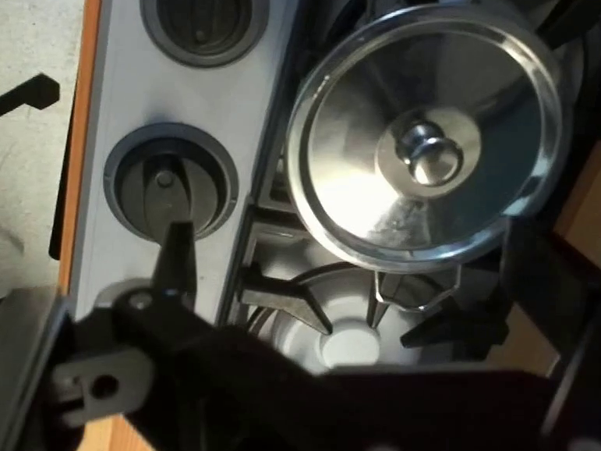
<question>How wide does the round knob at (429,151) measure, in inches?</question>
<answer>Approx. 0.9 in.</answer>
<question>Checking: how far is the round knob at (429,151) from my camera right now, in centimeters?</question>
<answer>Approx. 19.0 cm.</answer>
